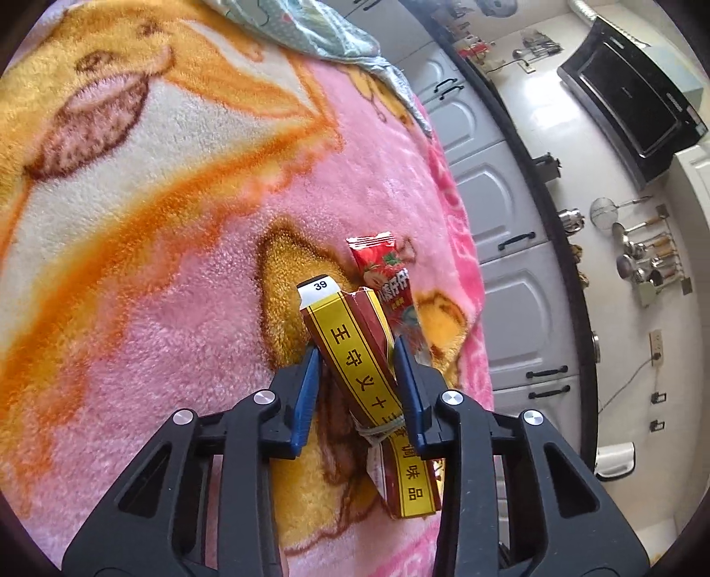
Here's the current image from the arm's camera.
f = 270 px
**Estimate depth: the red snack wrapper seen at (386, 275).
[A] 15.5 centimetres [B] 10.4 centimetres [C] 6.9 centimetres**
A

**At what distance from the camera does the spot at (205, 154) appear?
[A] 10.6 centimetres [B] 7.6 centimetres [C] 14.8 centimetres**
A

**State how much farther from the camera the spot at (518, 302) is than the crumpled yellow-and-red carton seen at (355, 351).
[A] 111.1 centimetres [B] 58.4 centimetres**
B

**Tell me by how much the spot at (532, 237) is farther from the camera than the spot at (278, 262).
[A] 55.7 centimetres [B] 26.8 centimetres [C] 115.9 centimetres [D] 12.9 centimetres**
A

